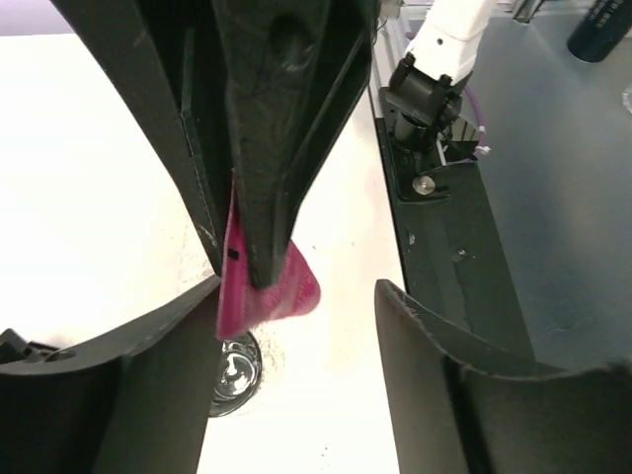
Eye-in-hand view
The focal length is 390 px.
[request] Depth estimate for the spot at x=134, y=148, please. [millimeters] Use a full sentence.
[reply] Along the camera's viewing axis, the spot at x=134, y=148 is 552 millimeters out.
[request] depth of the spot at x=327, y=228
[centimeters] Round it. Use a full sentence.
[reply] Along the camera's viewing axis, the spot at x=327, y=228 is 51 centimeters out.
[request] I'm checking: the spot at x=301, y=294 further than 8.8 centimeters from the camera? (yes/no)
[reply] yes
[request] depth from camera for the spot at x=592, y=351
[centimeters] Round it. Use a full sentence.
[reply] The spot at x=592, y=351 lies at roughly 46 centimeters from the camera.
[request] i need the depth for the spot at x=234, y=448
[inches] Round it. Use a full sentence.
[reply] The depth of the spot at x=234, y=448 is 16 inches.
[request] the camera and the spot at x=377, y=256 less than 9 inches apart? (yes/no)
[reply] no
